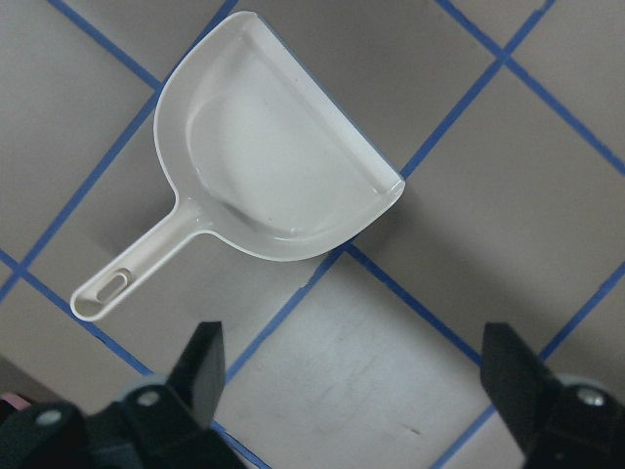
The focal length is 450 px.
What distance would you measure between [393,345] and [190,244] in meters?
0.23

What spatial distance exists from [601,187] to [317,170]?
29.3cm

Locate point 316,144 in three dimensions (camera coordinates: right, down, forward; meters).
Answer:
(0.000, -0.088, 0.443)

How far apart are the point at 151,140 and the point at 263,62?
140 millimetres

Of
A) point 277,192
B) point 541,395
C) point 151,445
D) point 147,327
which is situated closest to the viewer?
point 151,445

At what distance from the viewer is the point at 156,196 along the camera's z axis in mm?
471

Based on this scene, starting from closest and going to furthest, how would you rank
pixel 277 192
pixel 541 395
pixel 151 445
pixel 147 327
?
pixel 151 445 < pixel 541 395 < pixel 277 192 < pixel 147 327

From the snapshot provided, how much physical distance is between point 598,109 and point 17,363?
25.93 inches

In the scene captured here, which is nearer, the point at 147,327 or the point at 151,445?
the point at 151,445

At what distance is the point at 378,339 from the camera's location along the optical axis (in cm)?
46.6

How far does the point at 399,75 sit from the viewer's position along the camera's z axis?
0.46m

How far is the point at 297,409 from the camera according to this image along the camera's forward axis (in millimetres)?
472

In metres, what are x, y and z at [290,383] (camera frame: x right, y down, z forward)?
(-0.027, 0.156, 0.471)

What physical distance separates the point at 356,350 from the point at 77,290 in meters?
0.29

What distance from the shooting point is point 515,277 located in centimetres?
46.5

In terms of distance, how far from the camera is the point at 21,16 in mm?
459

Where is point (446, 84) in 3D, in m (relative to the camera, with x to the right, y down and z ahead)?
(0.134, -0.153, 0.464)

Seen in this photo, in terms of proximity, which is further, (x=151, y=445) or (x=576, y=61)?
(x=576, y=61)

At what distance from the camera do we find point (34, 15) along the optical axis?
45.8 centimetres

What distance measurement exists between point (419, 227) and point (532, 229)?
0.12 meters

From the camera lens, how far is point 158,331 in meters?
0.47

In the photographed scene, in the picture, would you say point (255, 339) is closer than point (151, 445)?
No

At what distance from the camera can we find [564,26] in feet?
1.52
